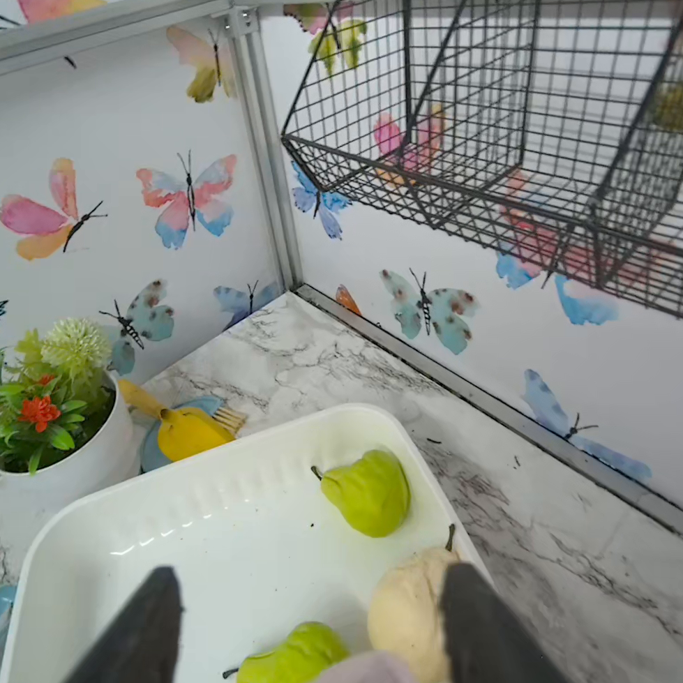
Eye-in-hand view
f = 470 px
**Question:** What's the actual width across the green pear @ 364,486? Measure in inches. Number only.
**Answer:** 2.5

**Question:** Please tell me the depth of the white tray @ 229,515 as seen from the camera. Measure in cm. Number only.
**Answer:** 47.5

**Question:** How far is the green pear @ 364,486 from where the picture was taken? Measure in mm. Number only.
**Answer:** 412

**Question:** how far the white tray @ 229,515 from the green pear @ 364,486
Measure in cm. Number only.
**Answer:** 15.0

